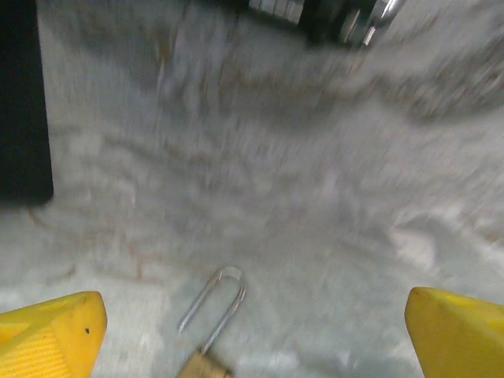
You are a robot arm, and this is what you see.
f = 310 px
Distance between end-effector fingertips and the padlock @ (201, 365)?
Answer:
About 138 mm
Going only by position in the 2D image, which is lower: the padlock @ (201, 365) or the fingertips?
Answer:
The padlock @ (201, 365)
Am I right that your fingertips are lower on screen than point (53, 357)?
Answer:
No
